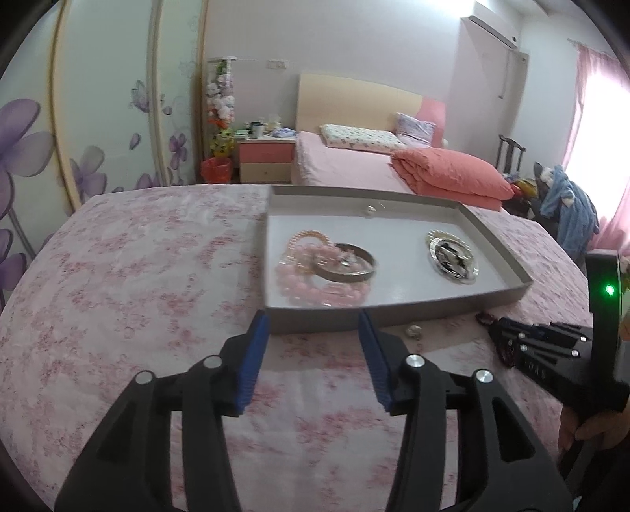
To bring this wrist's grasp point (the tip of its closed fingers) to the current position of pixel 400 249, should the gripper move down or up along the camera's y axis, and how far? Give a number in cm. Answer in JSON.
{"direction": "up", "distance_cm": 4.4}

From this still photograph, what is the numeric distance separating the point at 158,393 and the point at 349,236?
0.267 m

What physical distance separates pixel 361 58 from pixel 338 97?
1.521ft

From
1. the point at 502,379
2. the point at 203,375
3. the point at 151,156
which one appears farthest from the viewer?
the point at 151,156

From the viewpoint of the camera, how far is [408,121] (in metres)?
1.827

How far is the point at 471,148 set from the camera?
218.5 centimetres

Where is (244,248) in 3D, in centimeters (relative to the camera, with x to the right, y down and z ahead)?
(-7.7, -1.0, 26.0)

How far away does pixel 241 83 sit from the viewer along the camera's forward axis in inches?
63.80

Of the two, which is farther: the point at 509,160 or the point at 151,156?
the point at 509,160

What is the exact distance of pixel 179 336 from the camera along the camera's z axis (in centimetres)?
16.8

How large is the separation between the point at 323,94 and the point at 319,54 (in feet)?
1.327

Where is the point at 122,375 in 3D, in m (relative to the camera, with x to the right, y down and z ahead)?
(-0.150, 0.093, 0.127)

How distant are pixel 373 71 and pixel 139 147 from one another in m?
1.952

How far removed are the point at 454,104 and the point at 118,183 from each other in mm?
2906

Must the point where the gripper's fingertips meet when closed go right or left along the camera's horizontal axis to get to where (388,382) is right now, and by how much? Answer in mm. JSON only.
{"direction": "right", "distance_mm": 23}

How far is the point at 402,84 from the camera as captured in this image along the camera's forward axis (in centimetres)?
173.6

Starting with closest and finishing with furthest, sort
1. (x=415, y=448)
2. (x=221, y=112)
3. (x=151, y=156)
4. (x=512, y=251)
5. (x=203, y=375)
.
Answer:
(x=415, y=448) → (x=203, y=375) → (x=512, y=251) → (x=151, y=156) → (x=221, y=112)

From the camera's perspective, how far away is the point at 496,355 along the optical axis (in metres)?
0.173

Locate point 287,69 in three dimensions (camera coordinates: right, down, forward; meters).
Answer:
(-0.229, -1.594, 1.597)

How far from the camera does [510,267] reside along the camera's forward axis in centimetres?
25.6

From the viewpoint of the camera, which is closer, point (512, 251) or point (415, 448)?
point (415, 448)

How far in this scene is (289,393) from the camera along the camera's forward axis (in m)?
0.147

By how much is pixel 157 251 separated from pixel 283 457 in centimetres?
24.7

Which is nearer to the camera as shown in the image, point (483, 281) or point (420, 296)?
point (420, 296)

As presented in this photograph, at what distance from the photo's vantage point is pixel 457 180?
107.1 cm

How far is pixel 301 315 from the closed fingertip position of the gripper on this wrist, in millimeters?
39

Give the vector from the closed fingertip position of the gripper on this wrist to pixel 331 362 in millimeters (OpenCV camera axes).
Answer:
(13, 44, 40)
